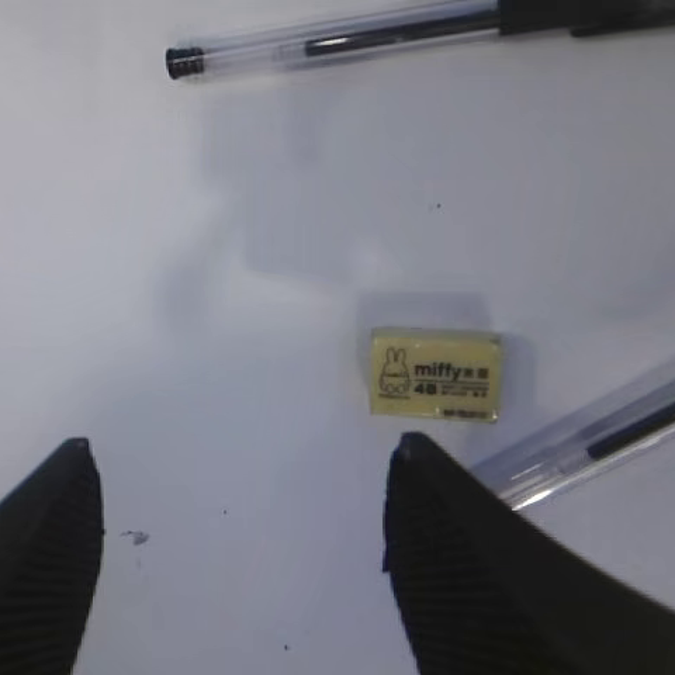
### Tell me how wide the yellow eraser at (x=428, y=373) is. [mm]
Somewhere near 22 mm.

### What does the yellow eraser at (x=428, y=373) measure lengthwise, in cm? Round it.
3 cm.

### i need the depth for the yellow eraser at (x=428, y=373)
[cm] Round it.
About 18 cm from the camera.

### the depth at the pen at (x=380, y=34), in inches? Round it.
Roughly 7 in.

